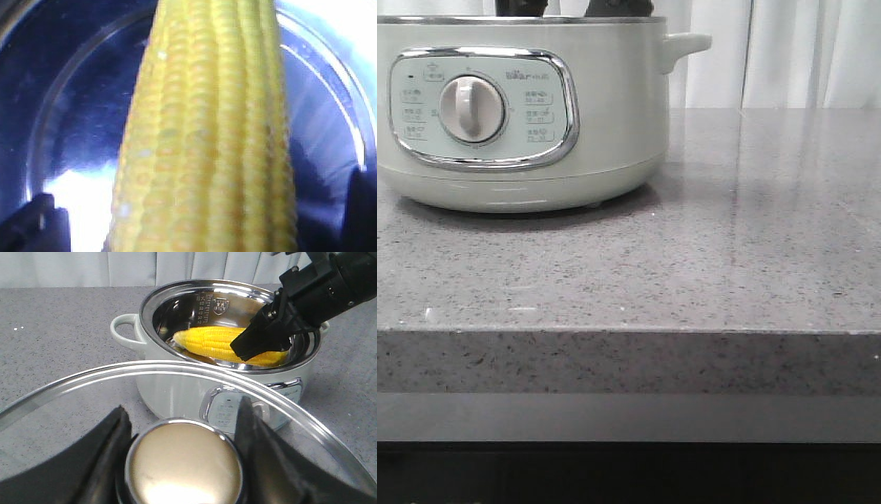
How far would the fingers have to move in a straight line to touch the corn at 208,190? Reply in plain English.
Roughly 2.0 cm.

